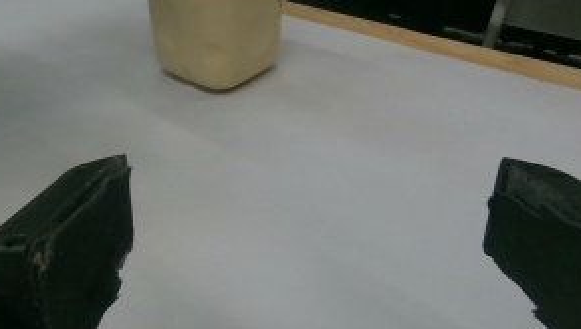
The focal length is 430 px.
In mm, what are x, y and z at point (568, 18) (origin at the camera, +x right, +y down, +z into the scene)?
(916, -483, 1464)

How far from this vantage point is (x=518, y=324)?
0.613 feet

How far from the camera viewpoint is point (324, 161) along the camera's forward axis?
0.886ft

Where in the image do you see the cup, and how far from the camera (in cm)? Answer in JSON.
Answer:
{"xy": [213, 2], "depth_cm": 28.4}

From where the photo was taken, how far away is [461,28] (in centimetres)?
167.4

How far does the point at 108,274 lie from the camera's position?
82 millimetres

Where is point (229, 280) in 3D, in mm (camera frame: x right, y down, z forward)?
(-28, 53, 197)

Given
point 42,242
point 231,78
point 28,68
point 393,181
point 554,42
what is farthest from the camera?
point 554,42

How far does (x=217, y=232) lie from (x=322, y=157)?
0.087 m

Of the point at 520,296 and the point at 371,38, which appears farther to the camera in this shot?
the point at 371,38

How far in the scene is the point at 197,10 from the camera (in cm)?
28.8

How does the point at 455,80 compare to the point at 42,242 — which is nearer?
the point at 42,242

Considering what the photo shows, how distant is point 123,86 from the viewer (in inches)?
13.29

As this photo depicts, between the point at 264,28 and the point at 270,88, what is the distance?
46 millimetres

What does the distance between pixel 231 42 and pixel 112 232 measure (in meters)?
0.244

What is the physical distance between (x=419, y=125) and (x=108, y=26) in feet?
1.083

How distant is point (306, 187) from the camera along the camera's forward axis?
9.86 inches

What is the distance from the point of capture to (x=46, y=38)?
0.410 metres
